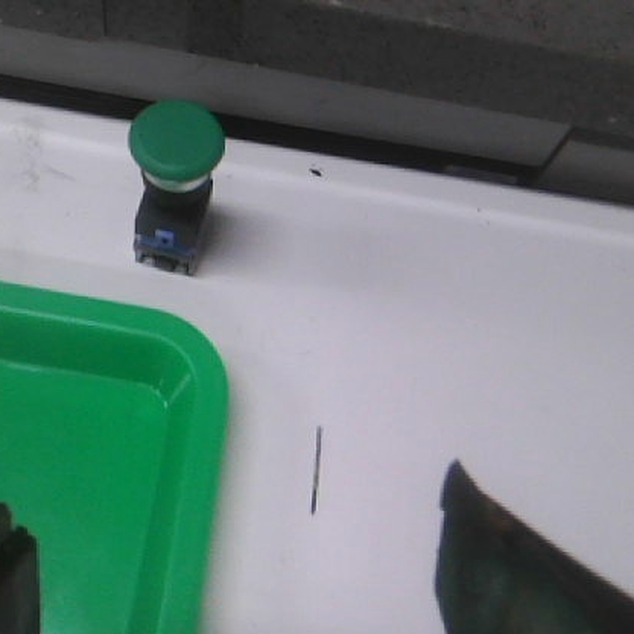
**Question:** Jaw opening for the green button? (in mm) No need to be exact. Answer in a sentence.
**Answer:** The green button is roughly 37 millimetres across.

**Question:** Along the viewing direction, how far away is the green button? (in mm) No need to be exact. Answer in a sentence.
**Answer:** From the lens, the green button is about 292 millimetres away.

